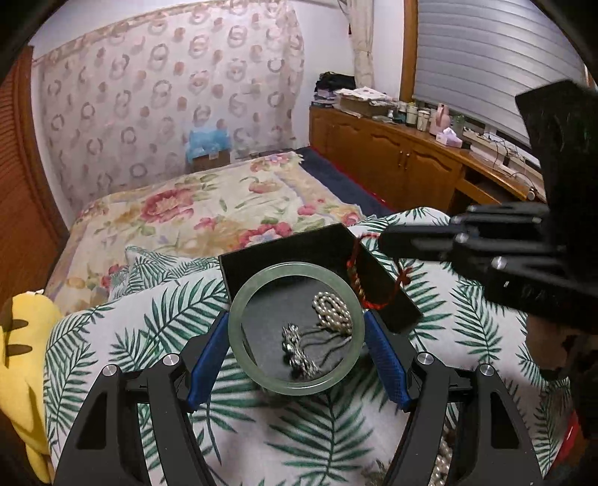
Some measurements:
| the palm-leaf-print quilt at [157, 321] depth (cm) | 20.1 |
| dist the palm-leaf-print quilt at [157, 321] to the shallow black jewelry tray at [283, 246] (cm) | 15.6 |
| the shallow black jewelry tray at [283, 246] range from camera (cm) | 21.7 |
